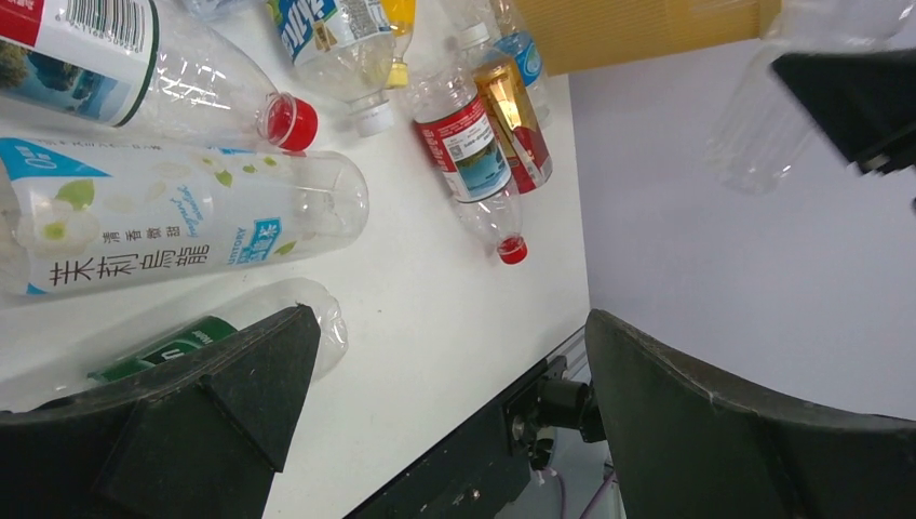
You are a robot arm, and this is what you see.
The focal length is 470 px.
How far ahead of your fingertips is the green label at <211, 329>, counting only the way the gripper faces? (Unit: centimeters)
3.9 centimeters along the approach axis.
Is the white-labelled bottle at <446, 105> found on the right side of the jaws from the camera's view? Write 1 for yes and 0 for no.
0
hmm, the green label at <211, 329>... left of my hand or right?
Pretty sure it's left.
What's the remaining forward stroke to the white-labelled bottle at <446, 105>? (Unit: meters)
Around 0.283 meters to go.
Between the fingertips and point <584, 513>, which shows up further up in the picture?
The fingertips are further up in the picture.
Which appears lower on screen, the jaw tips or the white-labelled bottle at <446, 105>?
The jaw tips are lower in the picture.
